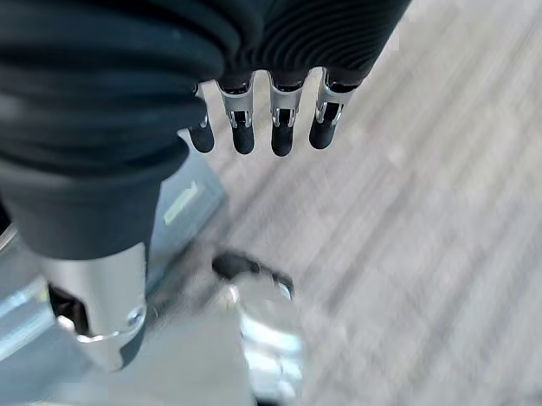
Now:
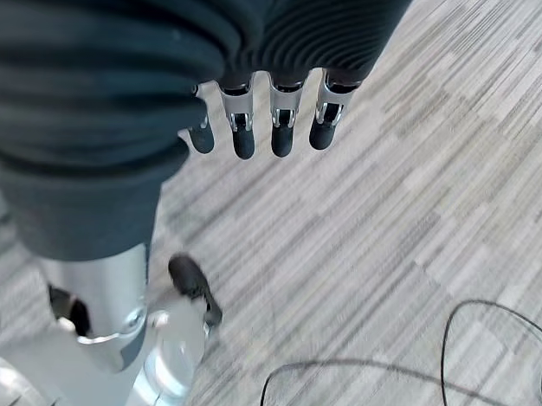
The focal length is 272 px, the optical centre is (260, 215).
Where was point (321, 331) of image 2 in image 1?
[539, 390]
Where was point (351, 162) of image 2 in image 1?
[508, 173]
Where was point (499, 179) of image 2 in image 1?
out of view
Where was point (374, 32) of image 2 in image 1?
on the gripper
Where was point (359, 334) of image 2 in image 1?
out of view
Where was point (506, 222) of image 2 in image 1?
out of view
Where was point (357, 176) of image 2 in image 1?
[520, 188]
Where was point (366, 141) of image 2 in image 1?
[516, 146]
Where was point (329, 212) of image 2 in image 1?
[502, 238]
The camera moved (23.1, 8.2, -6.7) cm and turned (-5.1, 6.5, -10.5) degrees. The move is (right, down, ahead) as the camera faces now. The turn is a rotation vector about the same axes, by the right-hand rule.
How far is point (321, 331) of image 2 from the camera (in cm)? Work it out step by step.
Match in image 1: (539, 390)
Lens distortion: too large to triangulate
Estimated depth ≈ 59.3 cm
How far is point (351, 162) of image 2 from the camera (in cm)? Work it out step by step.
Match in image 1: (508, 173)
Lens distortion: small
Without the rotation = (508, 173) rotated by (5.1, -6.5, 10.5) degrees = (464, 193)
Shift in x = 464 - 351 = 113 px
Pixels from centre = 464 - 260 = 204 px
Depth = (focal length × move right - pixels from centre × move ahead) / shift = (272 × 23.1 - 204 × (-6.7)) / 113 = (6283.2 - (-1366.8)) / 113 = 7650 / 113 = 67.7 cm
